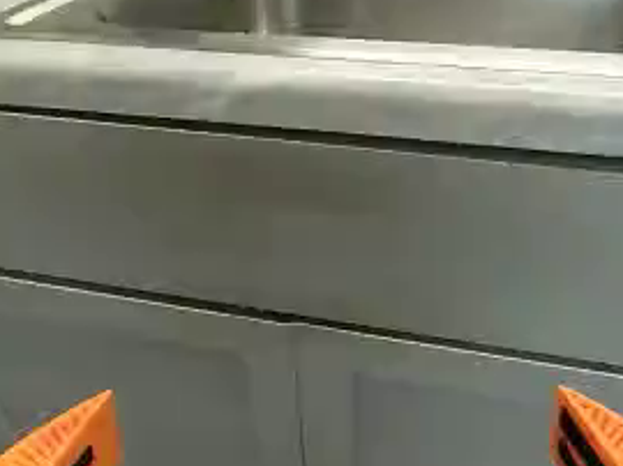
Out of the spot at column 335, row 261 and the spot at column 211, row 354, closest to the camera is the spot at column 335, row 261.
From the look of it, the spot at column 114, row 319 is 51cm from the camera.
Straight-line distance, the spot at column 335, row 261 to the spot at column 211, row 354: 18cm.
Of the spot at column 393, row 434 and the spot at column 578, row 91, the one farther from the camera is the spot at column 393, row 434.
Measured from the camera, the spot at column 414, row 464 is 53cm away.
The spot at column 134, row 51 is at a depth of 37cm.
From the spot at column 134, row 51 to the spot at column 114, row 319 it is 25cm.
Between the spot at column 578, row 91 and the spot at column 414, row 464, the distance is 39cm.
